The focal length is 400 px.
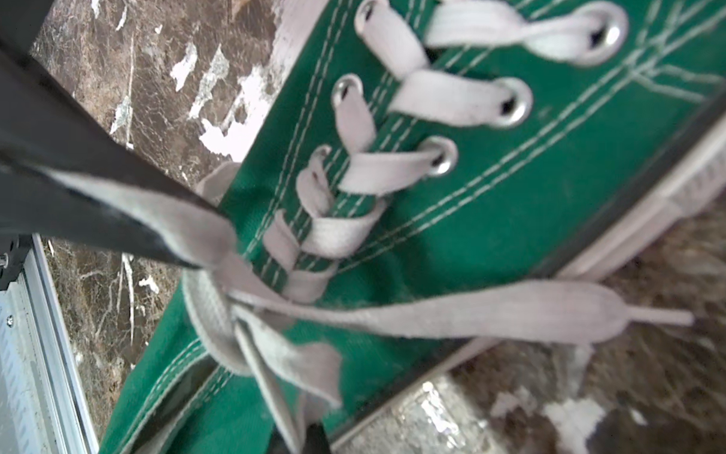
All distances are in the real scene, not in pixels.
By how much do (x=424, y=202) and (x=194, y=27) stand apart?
6.35 inches

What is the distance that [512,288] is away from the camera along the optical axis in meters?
0.091

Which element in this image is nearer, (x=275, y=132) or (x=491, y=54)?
(x=491, y=54)

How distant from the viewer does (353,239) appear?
94mm

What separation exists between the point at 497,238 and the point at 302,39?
0.355ft

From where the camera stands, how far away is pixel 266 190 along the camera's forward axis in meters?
0.110

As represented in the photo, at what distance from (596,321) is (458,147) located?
42mm

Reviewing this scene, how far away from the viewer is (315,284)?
0.096 m

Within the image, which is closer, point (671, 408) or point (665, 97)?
point (665, 97)

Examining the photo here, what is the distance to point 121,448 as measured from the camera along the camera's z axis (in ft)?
0.391

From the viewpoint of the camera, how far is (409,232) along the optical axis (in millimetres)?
103

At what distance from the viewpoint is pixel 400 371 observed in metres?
0.104

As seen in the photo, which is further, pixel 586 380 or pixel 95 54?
pixel 95 54

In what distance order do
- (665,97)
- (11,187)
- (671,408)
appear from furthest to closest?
(671,408), (665,97), (11,187)

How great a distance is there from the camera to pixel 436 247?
9.9 centimetres

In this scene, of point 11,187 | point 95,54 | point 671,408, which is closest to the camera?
point 11,187

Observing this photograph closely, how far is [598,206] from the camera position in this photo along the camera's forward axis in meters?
0.085

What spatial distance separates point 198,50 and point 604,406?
202mm

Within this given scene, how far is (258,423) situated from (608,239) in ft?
0.332

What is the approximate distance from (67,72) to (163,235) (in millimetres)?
309

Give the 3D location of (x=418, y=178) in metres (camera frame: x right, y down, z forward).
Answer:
(0.012, -0.010, 0.094)

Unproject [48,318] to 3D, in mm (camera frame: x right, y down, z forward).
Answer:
(-247, 68, 281)

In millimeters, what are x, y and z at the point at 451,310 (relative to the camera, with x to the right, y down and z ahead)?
(18, 17, 92)
